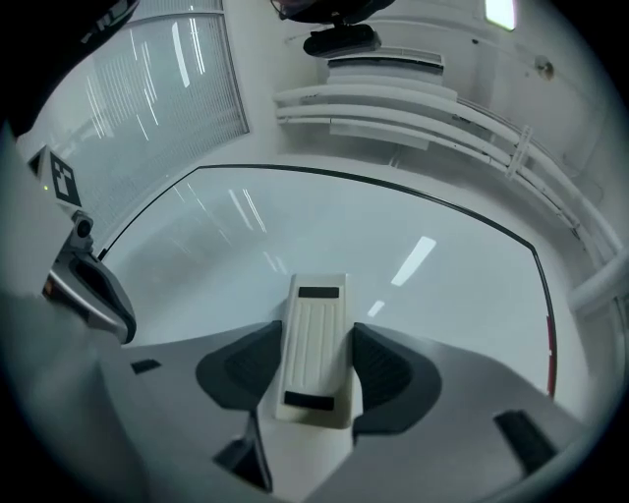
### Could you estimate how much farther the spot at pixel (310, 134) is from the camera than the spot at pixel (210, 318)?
139.6 centimeters.

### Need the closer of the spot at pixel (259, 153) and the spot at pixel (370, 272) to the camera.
The spot at pixel (370, 272).

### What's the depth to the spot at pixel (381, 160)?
107.3 centimeters.

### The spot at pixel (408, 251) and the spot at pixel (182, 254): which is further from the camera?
The spot at pixel (182, 254).

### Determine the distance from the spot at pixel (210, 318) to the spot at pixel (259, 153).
148.2 centimeters.

